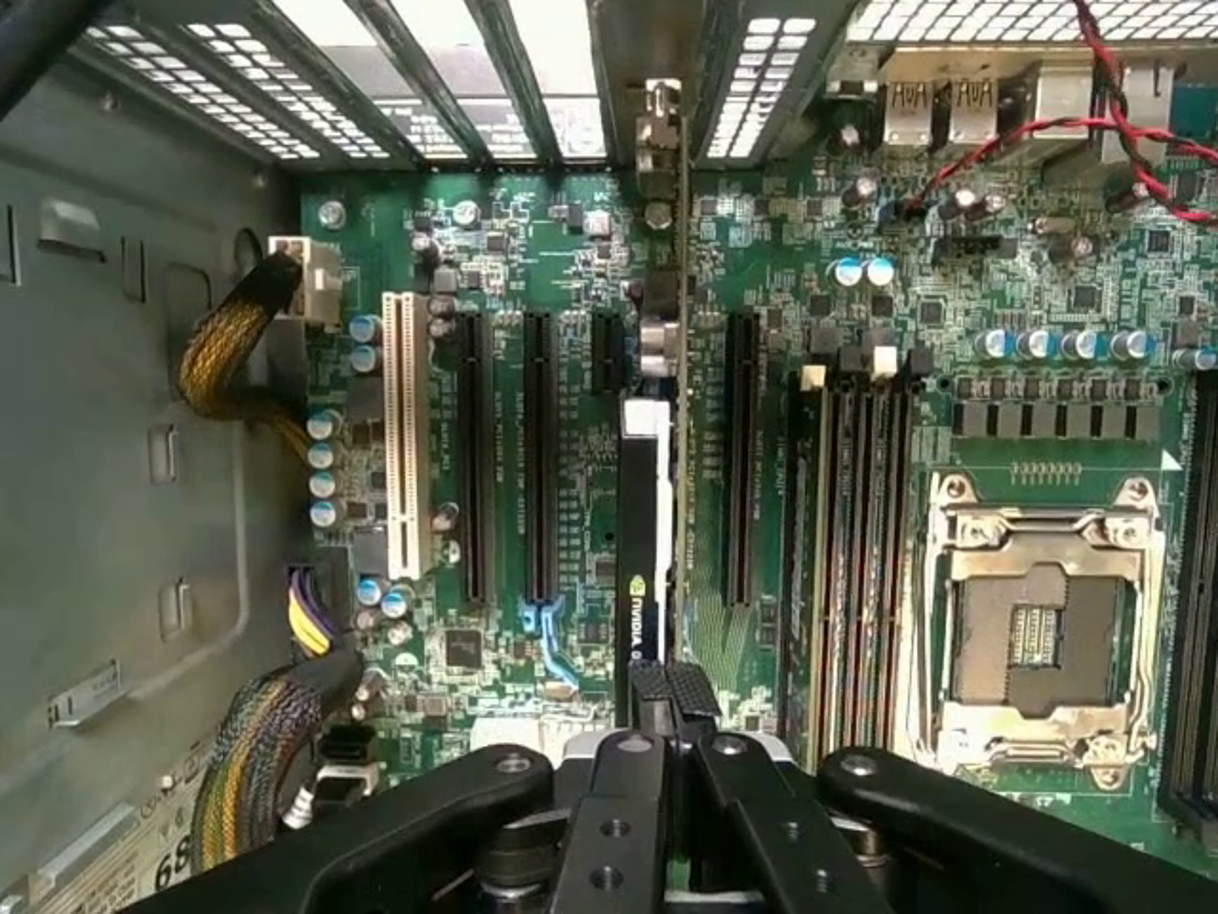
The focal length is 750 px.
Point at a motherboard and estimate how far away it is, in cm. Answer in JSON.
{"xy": [916, 476], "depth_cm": 23.0}
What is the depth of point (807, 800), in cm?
8.9
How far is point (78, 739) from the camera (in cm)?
15.1
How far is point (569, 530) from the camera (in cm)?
23.6
